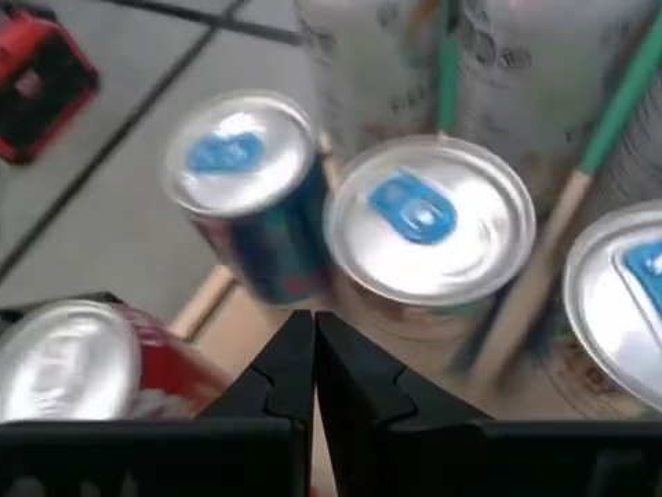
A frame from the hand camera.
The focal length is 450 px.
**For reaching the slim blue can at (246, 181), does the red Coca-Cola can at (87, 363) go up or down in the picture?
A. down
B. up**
B. up

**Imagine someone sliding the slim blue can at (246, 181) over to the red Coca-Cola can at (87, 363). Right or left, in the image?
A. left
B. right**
A. left

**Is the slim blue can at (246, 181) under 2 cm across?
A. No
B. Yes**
A. No

